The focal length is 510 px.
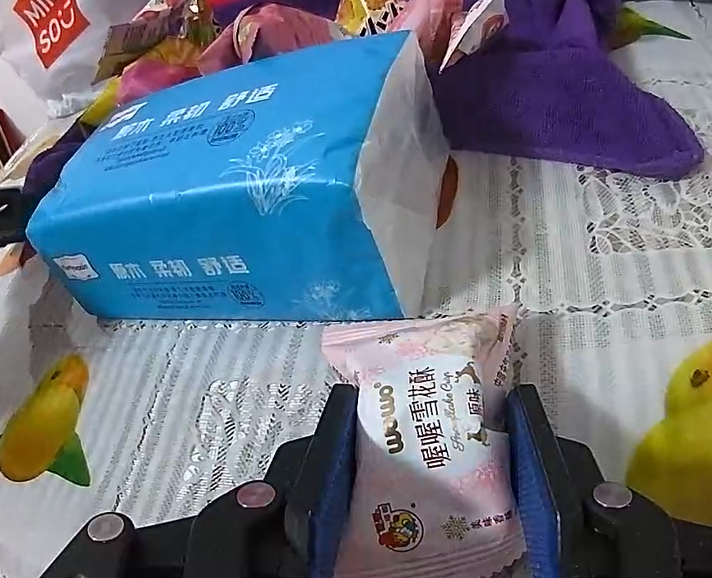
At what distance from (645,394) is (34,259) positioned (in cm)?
33.5

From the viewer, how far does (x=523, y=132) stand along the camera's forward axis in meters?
0.178

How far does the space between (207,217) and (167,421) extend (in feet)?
0.236

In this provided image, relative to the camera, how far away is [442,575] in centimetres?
9.5

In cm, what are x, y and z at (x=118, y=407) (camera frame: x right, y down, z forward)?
(-9.2, 4.5, 17.5)

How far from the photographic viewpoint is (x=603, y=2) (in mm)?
190

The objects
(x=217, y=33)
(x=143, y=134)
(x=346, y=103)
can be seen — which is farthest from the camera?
(x=217, y=33)

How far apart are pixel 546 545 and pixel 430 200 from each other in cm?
12.5

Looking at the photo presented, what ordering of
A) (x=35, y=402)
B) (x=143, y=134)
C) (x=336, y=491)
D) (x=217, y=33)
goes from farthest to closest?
(x=217, y=33), (x=35, y=402), (x=143, y=134), (x=336, y=491)

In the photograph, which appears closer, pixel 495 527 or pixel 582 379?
pixel 495 527

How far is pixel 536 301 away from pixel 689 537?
89mm

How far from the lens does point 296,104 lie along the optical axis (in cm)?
14.3

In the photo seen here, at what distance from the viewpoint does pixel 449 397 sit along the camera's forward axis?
10.7cm

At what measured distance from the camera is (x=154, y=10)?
0.845ft

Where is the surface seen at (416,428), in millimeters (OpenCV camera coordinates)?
(12, 30, 104)

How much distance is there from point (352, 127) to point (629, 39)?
18.8 cm

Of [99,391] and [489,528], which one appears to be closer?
[489,528]

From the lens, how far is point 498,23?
0.162 meters

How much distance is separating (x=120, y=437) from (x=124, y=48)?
0.700ft

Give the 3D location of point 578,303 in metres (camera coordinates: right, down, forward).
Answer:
(0.064, 0.005, 0.137)

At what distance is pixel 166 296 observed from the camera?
18.0 cm

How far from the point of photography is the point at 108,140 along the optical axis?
184 millimetres

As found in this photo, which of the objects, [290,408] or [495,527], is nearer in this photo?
[495,527]
